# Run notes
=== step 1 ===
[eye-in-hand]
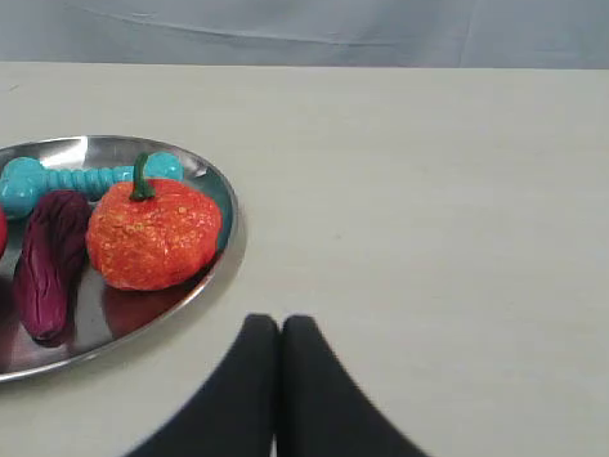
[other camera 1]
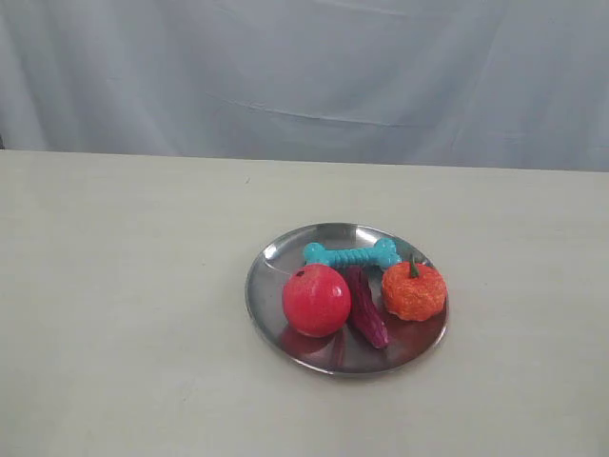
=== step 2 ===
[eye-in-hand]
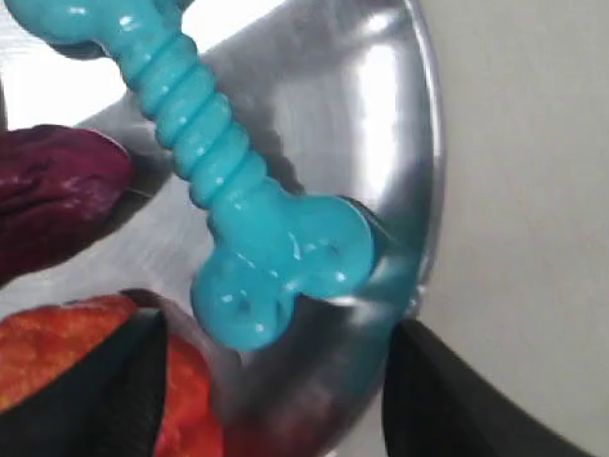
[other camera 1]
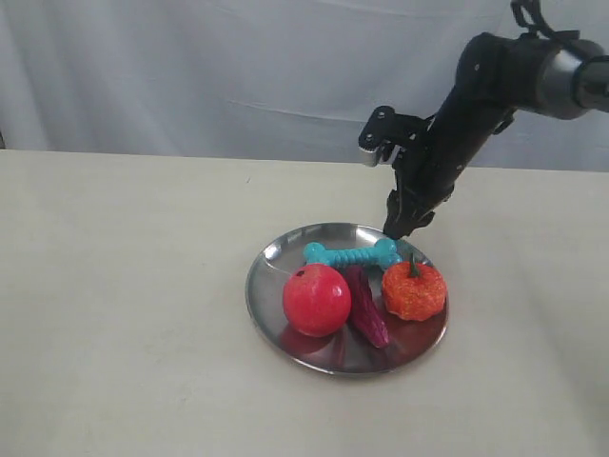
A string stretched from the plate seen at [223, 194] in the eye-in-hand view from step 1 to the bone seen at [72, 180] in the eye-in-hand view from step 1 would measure 11 cm.
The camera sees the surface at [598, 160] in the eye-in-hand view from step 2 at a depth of 23 cm.
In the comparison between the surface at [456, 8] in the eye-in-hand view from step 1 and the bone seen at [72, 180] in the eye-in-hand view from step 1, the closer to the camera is the bone seen at [72, 180] in the eye-in-hand view from step 1.
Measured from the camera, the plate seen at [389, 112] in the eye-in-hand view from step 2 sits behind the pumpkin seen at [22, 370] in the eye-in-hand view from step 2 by 5 cm.
